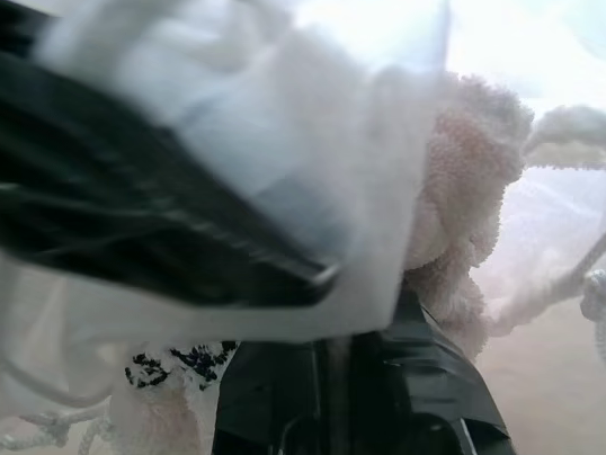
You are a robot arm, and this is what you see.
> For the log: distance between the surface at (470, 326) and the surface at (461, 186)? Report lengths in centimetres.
The distance is about 3 cm.
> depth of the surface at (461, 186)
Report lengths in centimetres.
It's about 8 cm away.
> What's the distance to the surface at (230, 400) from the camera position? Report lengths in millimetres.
Close to 60 mm.
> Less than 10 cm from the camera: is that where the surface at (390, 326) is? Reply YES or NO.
YES
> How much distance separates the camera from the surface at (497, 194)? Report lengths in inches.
Its depth is about 3 in.
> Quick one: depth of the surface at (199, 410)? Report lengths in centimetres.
About 11 cm.
